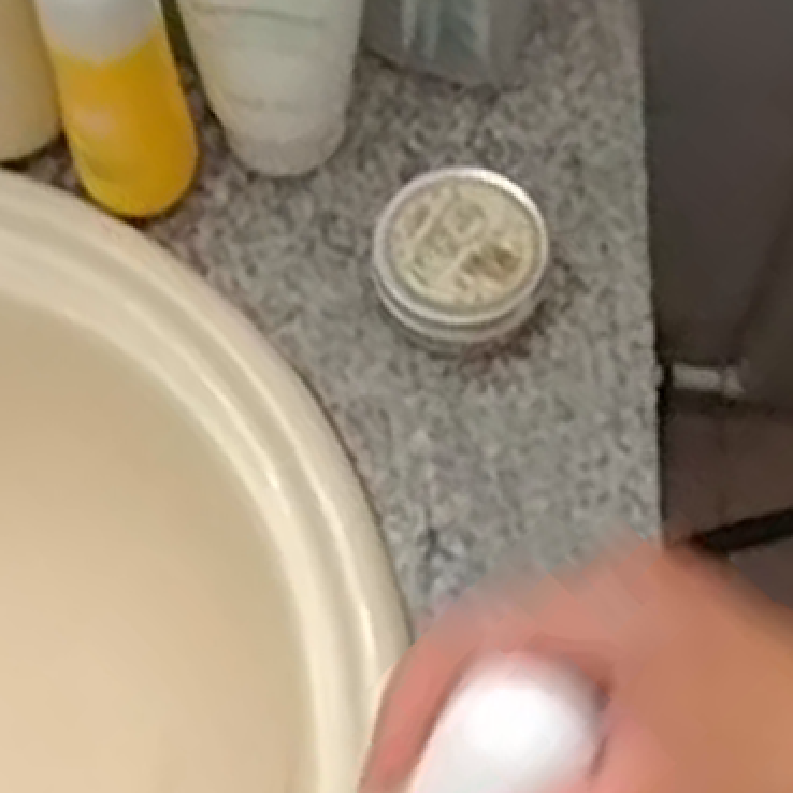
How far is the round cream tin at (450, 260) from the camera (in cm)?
68.9
